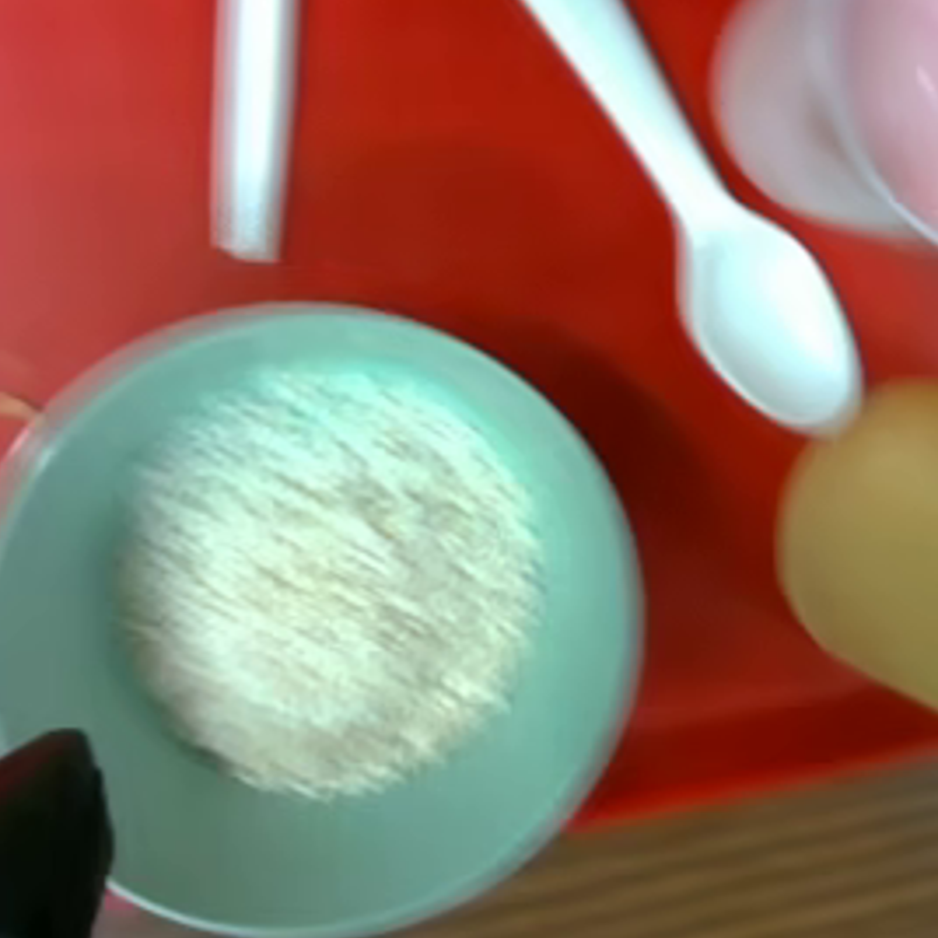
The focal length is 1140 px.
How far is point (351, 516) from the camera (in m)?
0.240
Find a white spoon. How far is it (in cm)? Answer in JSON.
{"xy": [761, 309], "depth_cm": 25.9}
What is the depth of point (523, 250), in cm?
25.5
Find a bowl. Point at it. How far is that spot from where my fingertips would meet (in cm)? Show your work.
Where the fingertips would meet: pixel (599, 791), depth ≈ 9.5 cm
Bowl: pixel (253, 862), depth ≈ 22.6 cm
Forward = object depth - fingertip depth = 22.6 - 9.5 = 13.1 cm
Right of the fingertips ≈ -7.0 cm
Down from the fingertips ≈ 6.1 cm
Total distance = √(forward² + right² + down²) = √(13.1² + (-7.0)² + 6.1²) = 16.1 cm
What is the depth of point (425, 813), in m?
0.236
